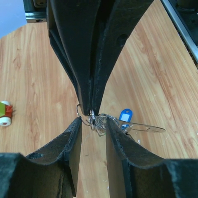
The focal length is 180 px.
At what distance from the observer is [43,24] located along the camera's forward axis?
565mm

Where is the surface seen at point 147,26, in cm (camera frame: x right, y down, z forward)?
(11.0, -16.4, 40.4)

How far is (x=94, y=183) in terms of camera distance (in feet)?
1.042

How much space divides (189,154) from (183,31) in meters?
0.242

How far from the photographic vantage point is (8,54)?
1.888ft

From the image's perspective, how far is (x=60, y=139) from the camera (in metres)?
0.097

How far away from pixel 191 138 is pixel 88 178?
0.630 ft

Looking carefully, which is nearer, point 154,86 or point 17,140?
point 154,86

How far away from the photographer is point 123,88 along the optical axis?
368 millimetres

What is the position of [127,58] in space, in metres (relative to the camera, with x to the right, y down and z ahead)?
(0.062, -0.088, 0.392)

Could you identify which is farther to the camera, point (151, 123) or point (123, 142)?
point (151, 123)

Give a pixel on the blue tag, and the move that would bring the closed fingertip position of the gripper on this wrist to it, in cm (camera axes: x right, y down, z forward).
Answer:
(125, 116), offset (5.1, 1.3, 16.8)

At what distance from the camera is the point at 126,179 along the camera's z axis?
0.200ft

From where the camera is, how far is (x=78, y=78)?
0.424ft

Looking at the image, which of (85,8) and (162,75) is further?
(162,75)

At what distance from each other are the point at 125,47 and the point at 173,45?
10.1 cm

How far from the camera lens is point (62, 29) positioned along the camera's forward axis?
0.093 m

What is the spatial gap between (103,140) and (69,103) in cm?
12.0
